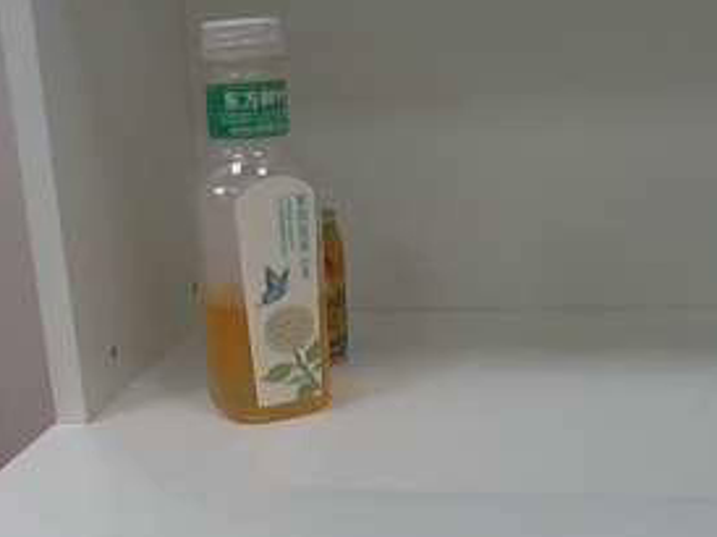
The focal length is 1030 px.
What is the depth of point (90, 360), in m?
0.568
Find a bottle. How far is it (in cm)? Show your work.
Pixel: (265, 307)
Endpoints: (250, 18), (271, 421)
Span in the image = √((271 − 250)² + (421 − 18)²) = 404 px
Physical span ≈ 20.3 cm
Depth = focal length × physical span ÷ span in the image = 1030 × 20.3 ÷ 404 = 51.8 cm
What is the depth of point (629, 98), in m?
0.674
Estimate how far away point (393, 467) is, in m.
0.486
